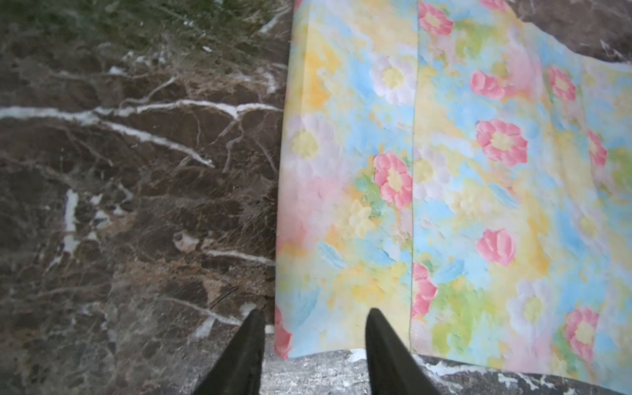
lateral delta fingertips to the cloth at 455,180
Right 5.1 inches.

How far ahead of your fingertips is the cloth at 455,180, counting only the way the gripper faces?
Roughly 4.9 inches.

